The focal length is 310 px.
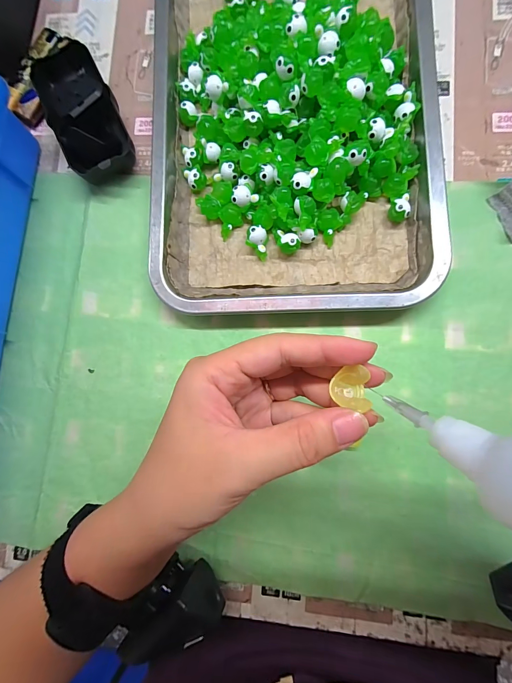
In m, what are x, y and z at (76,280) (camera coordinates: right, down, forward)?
(-0.146, -0.050, 0.255)

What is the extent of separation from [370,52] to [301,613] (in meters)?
0.387

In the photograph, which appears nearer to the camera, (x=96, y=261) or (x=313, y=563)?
(x=313, y=563)

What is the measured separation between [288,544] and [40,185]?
34.5 centimetres

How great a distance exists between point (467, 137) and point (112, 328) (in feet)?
1.022

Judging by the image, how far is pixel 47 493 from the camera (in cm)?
24.2

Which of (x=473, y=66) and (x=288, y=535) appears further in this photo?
(x=473, y=66)

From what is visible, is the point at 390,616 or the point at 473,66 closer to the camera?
the point at 390,616

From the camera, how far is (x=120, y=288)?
25.0 cm

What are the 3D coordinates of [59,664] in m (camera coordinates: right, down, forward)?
(-0.125, 0.206, 0.199)

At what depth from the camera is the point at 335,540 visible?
0.710 feet

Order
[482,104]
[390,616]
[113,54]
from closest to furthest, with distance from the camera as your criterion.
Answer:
[390,616] → [482,104] → [113,54]

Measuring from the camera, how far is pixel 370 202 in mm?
238

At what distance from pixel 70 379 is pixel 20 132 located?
0.197 meters

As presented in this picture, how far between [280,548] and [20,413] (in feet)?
0.739

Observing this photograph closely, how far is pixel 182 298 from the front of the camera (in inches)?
8.86

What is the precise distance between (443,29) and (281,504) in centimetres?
38.8

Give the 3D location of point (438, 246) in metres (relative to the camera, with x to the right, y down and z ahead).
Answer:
(0.124, -0.065, 0.213)

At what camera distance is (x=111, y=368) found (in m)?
0.245

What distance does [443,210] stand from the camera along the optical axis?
21.4 centimetres

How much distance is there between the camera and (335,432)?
13.2 cm

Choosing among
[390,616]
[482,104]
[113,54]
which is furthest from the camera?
[113,54]

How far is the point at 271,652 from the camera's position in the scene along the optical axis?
23.4 centimetres
